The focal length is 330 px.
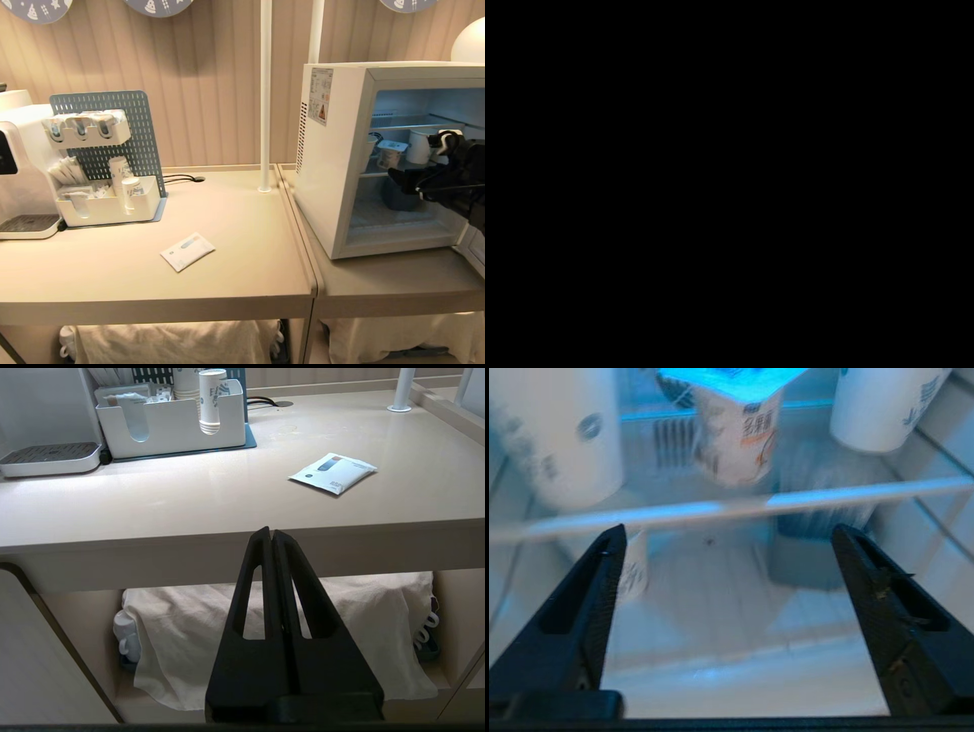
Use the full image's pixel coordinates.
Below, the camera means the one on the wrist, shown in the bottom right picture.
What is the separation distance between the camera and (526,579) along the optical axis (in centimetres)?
21.1

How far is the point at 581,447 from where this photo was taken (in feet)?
0.516

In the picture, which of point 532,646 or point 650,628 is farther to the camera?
point 650,628

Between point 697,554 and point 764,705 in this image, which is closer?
point 764,705

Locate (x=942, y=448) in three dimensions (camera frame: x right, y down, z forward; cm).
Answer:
(13.3, -6.4, 21.9)

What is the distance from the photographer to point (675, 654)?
283mm

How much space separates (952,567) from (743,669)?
0.558 feet

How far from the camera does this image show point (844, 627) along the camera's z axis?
311 millimetres

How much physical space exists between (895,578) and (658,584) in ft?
0.863

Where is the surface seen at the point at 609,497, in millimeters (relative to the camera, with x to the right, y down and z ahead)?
(-72, -31, 188)

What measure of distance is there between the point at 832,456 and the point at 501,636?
0.799 ft

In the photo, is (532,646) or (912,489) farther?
(912,489)

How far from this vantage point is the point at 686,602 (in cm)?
31.7

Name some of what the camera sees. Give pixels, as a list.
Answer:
- wire shelf (732, 507)

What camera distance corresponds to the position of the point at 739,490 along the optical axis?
0.216 meters

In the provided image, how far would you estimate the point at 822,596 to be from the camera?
330 millimetres

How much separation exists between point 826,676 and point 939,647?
0.733ft

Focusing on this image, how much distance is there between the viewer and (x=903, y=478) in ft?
0.810
